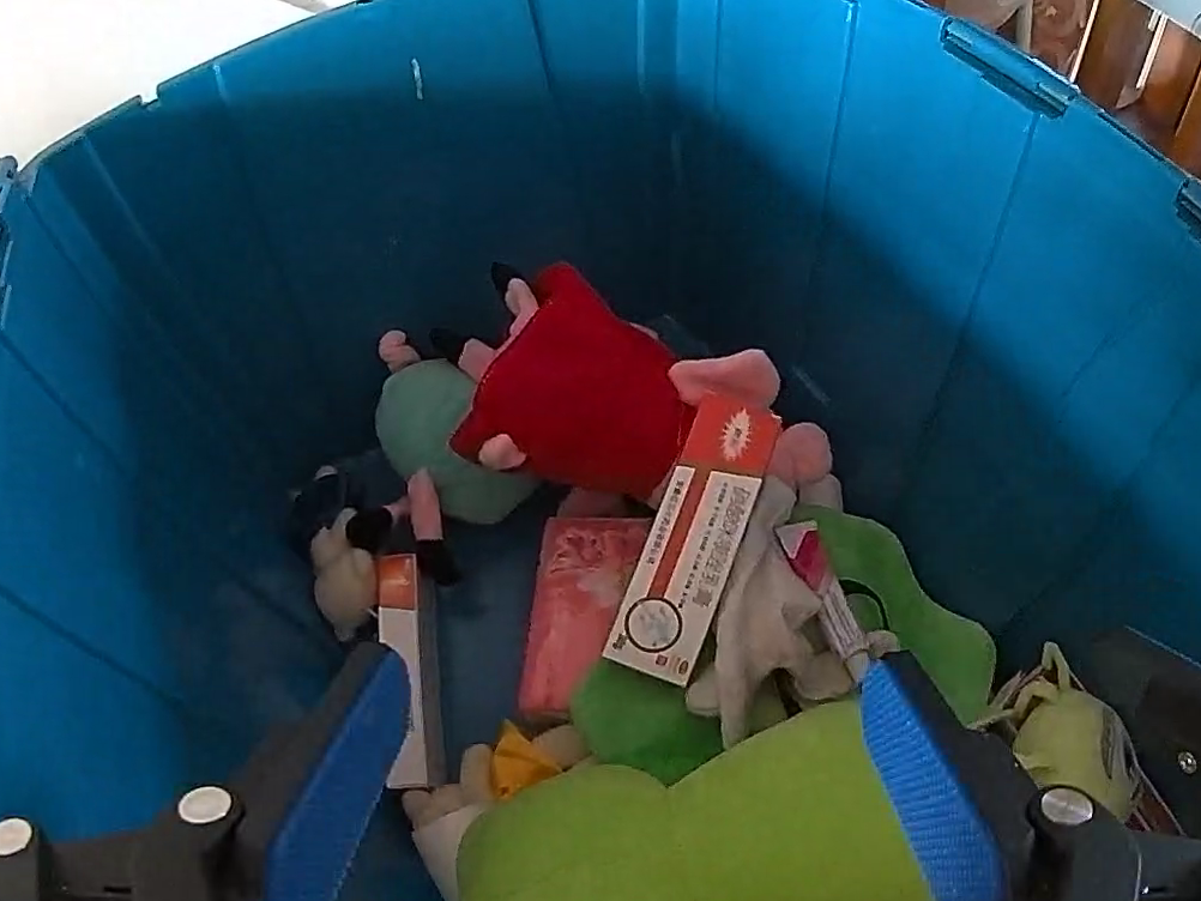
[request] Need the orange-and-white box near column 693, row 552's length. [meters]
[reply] 0.137 meters
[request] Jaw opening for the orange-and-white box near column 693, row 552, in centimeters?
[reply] 4.1 centimeters
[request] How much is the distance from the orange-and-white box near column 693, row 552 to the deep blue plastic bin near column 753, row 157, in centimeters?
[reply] 22.1 centimeters
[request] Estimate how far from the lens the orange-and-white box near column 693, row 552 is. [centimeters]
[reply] 33.4 centimeters
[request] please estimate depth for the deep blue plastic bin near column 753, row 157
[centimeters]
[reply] 38.4 centimeters
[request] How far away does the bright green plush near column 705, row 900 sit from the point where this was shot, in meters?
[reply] 0.202 meters
